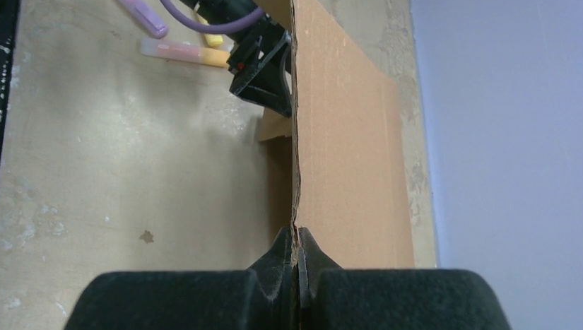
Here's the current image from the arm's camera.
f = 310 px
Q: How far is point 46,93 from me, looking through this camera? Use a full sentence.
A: The distance from the camera to point 46,93 is 35.1 cm.
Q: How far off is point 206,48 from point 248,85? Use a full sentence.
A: Between point 248,85 and point 206,48, the distance is 13.6 cm.
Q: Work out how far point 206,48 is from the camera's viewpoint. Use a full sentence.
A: Point 206,48 sits 44.5 cm from the camera.
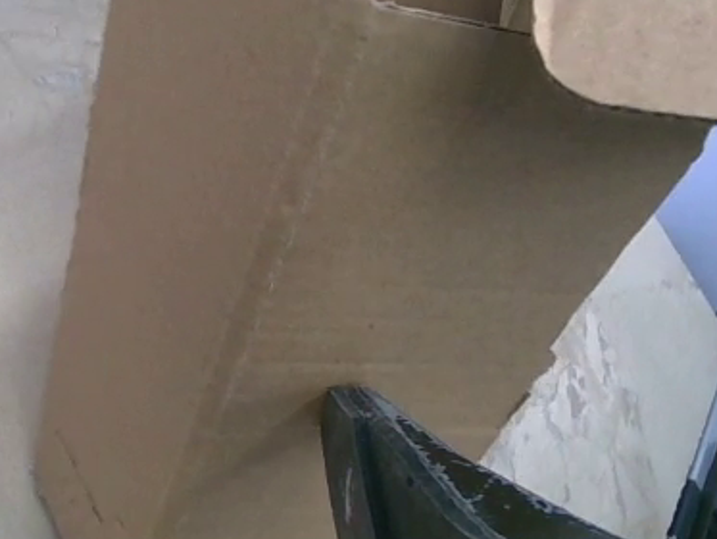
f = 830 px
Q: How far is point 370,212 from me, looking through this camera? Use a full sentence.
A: The distance from the camera to point 370,212 is 12.8 cm.
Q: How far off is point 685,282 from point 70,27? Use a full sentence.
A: Between point 70,27 and point 685,282, the distance is 55.3 cm.
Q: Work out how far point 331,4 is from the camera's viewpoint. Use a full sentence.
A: Point 331,4 sits 10.8 cm from the camera.
